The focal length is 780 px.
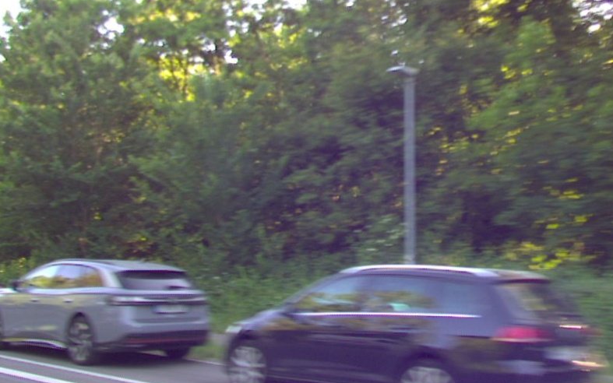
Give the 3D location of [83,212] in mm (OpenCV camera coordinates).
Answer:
(-7348, 725, 26624)

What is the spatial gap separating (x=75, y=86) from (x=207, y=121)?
7.70m

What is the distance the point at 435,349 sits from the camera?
693cm

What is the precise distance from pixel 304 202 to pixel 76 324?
10745 mm

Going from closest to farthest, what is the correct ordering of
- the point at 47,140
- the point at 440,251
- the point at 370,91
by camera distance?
the point at 440,251 → the point at 370,91 → the point at 47,140

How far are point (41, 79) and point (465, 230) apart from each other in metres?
13.5

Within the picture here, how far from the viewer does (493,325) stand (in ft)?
21.7

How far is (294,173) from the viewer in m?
23.1

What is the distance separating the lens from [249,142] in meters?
22.3

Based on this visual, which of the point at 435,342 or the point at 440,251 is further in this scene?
the point at 440,251

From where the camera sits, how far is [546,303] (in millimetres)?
6780

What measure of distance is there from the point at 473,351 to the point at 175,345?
5836mm

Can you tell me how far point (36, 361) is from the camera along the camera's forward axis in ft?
40.2

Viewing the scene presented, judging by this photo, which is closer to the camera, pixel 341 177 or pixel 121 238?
pixel 341 177

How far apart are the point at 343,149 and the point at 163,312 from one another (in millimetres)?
9204

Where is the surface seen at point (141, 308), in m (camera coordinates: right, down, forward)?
(-2.31, 1.62, 11.15)

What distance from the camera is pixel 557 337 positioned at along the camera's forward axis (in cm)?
660

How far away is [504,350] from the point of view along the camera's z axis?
6502 millimetres

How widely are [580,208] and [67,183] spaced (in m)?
17.0

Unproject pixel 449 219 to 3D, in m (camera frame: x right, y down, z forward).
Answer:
(3.68, 0.69, 19.60)

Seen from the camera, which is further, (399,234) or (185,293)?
(399,234)

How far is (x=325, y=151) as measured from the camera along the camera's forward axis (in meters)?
21.5

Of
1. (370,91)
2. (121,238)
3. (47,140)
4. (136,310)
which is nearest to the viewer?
(136,310)
